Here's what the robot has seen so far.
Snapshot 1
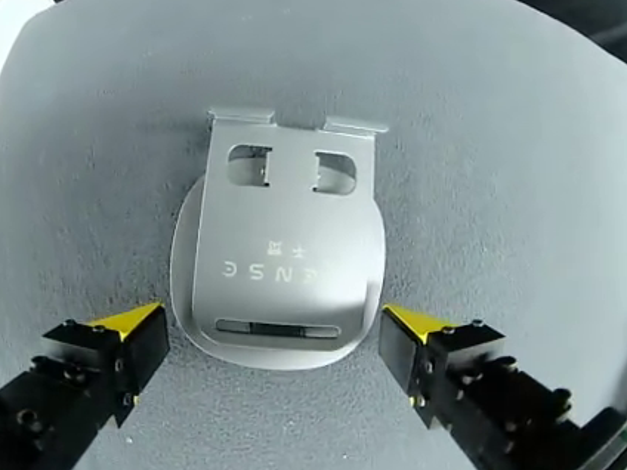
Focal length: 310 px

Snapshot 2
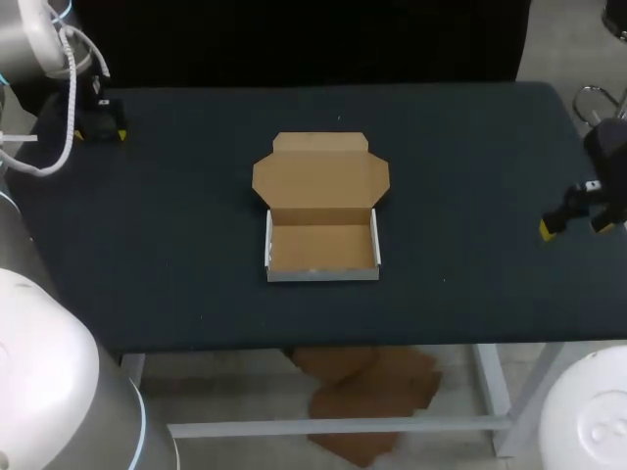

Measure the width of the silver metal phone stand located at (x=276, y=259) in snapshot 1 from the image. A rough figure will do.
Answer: 8 centimeters
